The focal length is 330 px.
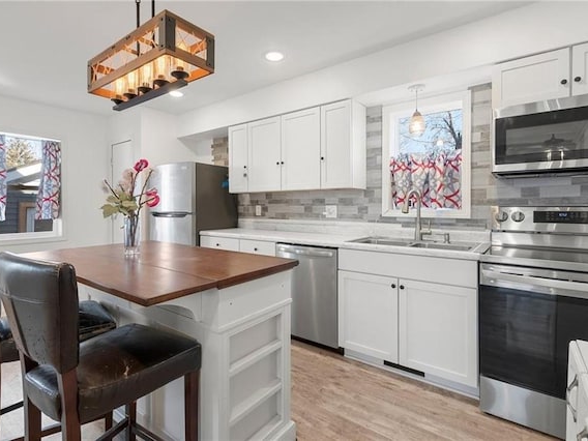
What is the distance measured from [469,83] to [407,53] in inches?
20.9

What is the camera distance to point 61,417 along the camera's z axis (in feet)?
3.29

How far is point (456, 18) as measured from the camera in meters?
2.22

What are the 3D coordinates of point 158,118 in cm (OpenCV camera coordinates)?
(-174, -131, 421)

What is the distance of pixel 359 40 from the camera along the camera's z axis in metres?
2.50

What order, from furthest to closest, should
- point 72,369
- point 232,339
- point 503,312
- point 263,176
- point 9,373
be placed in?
point 263,176 > point 9,373 > point 503,312 > point 232,339 > point 72,369

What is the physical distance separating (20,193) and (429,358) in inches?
184

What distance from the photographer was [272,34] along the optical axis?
2.41m

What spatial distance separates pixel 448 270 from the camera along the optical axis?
212cm

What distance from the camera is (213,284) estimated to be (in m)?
1.25

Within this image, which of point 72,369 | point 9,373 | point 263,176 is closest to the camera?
point 72,369

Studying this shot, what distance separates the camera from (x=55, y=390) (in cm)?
103

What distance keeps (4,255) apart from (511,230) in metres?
2.64

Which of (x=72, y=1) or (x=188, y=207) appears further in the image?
(x=188, y=207)

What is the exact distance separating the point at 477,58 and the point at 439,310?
1.69m

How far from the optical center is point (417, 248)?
2245 mm

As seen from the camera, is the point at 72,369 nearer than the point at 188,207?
Yes

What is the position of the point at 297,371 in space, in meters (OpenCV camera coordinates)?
(0.02, 1.10, 2.42)

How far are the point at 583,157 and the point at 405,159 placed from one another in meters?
1.29

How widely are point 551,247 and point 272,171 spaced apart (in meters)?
2.33

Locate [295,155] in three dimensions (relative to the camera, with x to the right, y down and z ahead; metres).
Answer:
(0.01, -0.63, 3.22)

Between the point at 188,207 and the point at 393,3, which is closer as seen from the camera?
the point at 393,3

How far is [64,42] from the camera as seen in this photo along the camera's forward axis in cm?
247
